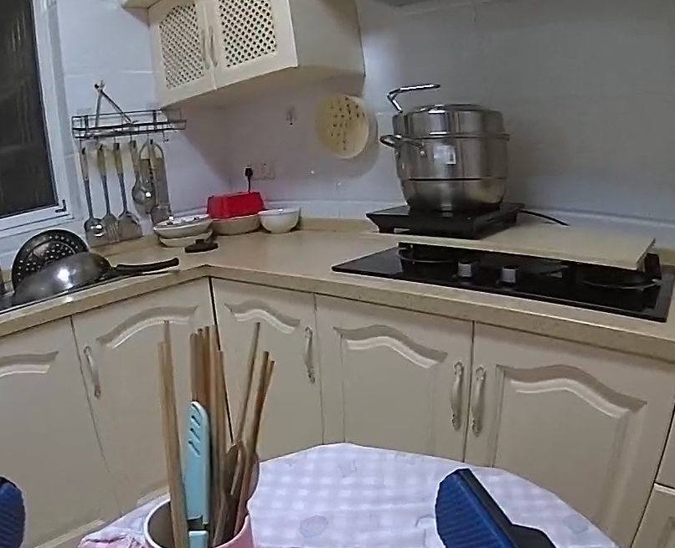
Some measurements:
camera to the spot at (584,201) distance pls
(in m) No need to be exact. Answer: 1.3 m
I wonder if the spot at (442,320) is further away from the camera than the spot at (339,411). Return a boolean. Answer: False
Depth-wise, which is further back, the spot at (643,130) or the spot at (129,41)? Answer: The spot at (129,41)
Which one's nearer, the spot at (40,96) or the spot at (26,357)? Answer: The spot at (26,357)
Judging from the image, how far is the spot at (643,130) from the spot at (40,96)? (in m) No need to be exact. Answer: 1.9 m
